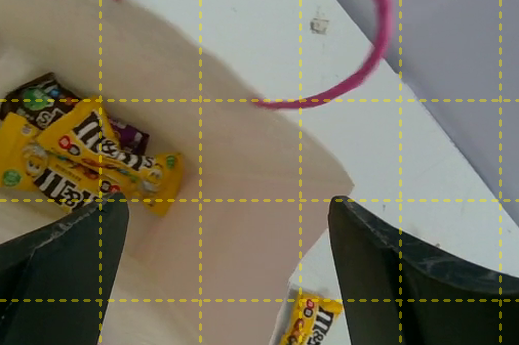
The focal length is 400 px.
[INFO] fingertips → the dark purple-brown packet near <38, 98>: 283 millimetres.
